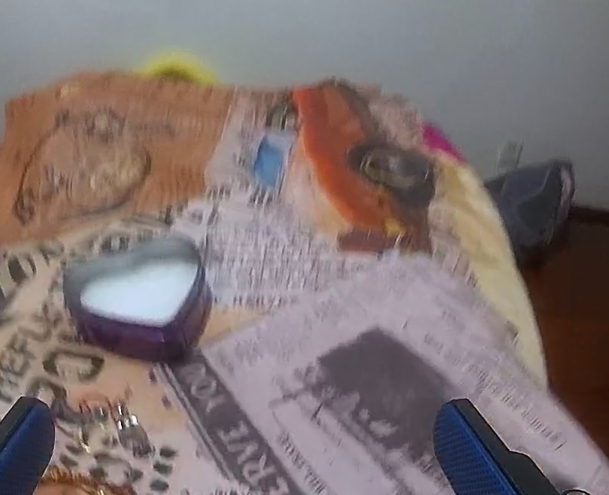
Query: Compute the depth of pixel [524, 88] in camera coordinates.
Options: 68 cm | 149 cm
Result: 149 cm
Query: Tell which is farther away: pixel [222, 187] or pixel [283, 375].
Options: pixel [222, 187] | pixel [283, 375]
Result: pixel [222, 187]
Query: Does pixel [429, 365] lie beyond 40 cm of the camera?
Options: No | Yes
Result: No
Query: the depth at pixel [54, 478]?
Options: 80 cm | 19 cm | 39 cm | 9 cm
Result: 19 cm
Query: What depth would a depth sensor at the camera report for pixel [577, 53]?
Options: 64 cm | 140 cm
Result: 140 cm
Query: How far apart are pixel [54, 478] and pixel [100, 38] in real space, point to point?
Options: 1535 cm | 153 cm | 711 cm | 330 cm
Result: 153 cm
